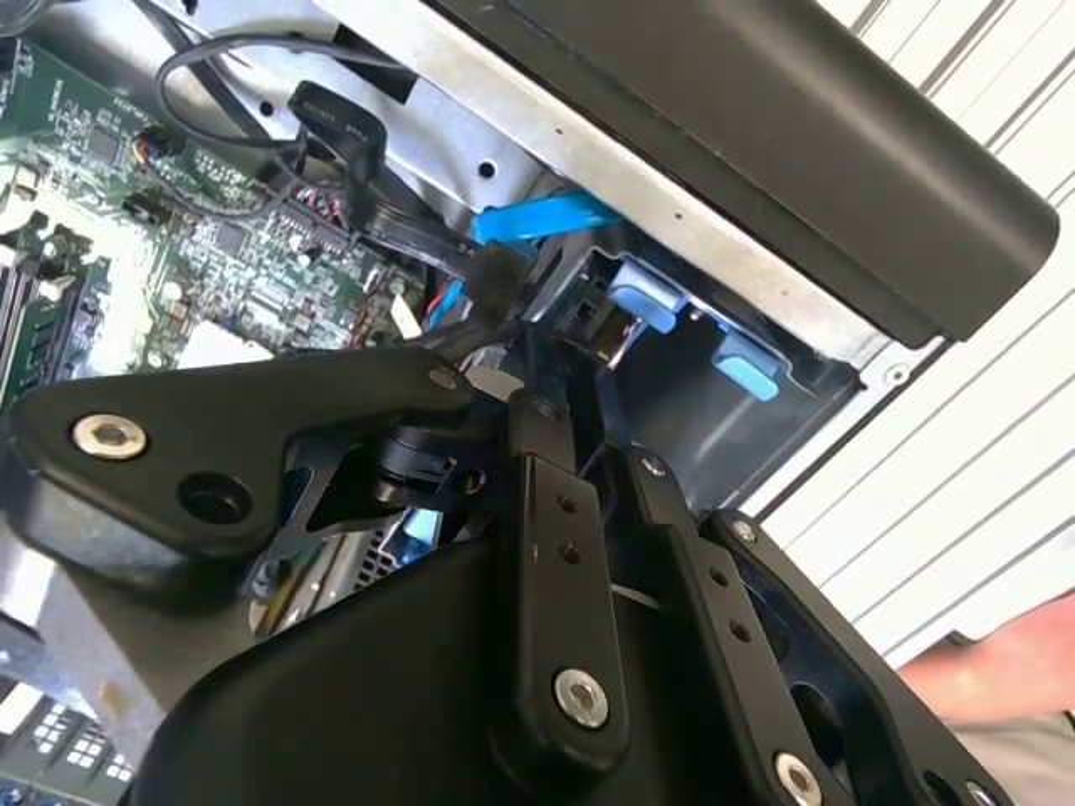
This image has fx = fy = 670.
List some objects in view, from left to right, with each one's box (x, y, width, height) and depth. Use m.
- green circuit board: [0, 42, 422, 336], 0.300 m
- green circuit board: [0, 262, 111, 149], 0.305 m
- black cable: [133, 0, 208, 190], 0.268 m
- black cable connector: [138, 126, 48, 34], 0.264 m
- black cable: [139, 156, 155, 66], 0.277 m
- black cable: [413, 262, 27, 59], 0.294 m
- blue plastic latch: [472, 191, 149, 54], 0.139 m
- blue plastic latch: [608, 260, 77, 74], 0.149 m
- blue plastic latch: [712, 327, 71, 74], 0.155 m

